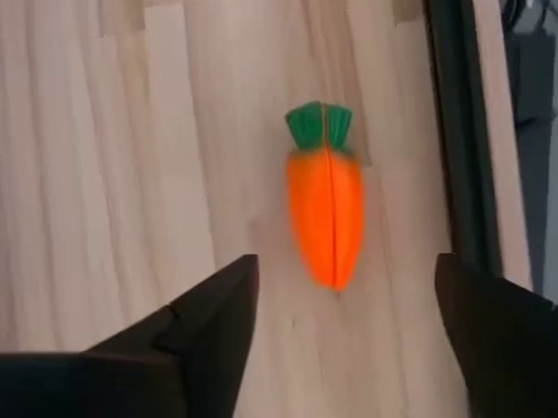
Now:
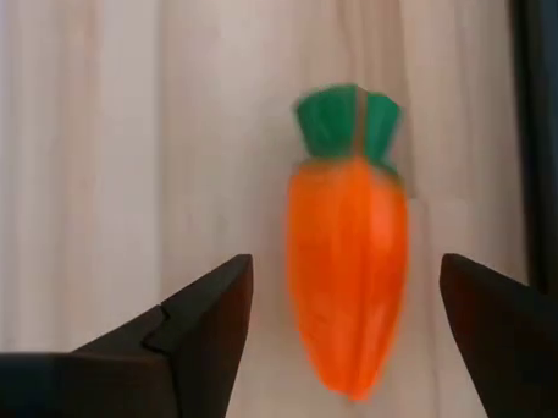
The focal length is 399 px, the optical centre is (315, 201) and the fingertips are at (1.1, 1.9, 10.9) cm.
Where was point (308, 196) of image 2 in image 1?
[298, 174]
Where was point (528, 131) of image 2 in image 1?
[440, 118]
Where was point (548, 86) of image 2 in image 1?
[449, 89]
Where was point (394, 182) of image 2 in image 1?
[351, 161]
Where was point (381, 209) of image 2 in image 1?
[342, 179]
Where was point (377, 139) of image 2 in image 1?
[338, 135]
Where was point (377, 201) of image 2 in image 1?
[340, 175]
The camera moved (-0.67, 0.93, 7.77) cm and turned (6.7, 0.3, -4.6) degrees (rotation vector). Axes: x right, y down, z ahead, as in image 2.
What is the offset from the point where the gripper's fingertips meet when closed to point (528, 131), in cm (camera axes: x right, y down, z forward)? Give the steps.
Same point in image 1: (440, 118)
Lens distortion: small
With the camera's turn undone = (440, 118) rotated by (-6.7, -0.3, 4.6) degrees = (440, 176)
Parallax in x = 440 − 528 = -88 px
Pixels from centre = 440 − 315 = 125 px
Depth = (focal length × move right − pixels from centre × move ahead) ÷ parallax = (399 × (-0.67) − 125 × 7.77) ÷ (-88) = (-267.33 − 971.25) ÷ (-88) = -1238.58 ÷ (-88) = 14.1 cm
Right of the camera = (x − centre x) × depth ÷ focal length = (528 − 315) × 14.1 ÷ 399 = 7.5 cm
Down from the camera = (y − centre y) × depth ÷ focal length = (131 − 201) × 14.1 ÷ 399 = -2.5 cm
Offset = (right, down, depth) − fingertips = (7.5, -2.5, 14.1) − (1.1, 1.9, 10.9) = (6.4, -4.4, 3.2) cm
Between the fingers? no
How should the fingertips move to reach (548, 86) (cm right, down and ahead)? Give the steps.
Same point in image 1: (449, 89)
Lens distortion: small
With the camera's turn undone = (449, 89) rotated by (-6.7, -0.3, 4.6) degrees = (450, 149)
Parallax in x = 450 − 548 = -98 px
Pixels from centre = 450 − 315 = 135 px
Depth = (focal length × move right − pixels from centre × move ahead) ÷ parallax = (399 × (-0.67) − 135 × 7.77) ÷ (-98) = (-267.33 − 1048.95) ÷ (-98) = -1316.28 ÷ (-98) = 13.4 cm
Right of the camera ≈ 7.9 cm
Down from the camera ≈ -4.0 cm
Offset = (right, down, depth) − fingertips = (7.9, -4.0, 13.4) − (1.1, 1.9, 10.9) = (6.8, -5.9, 2.5) cm
Between the fingers? no
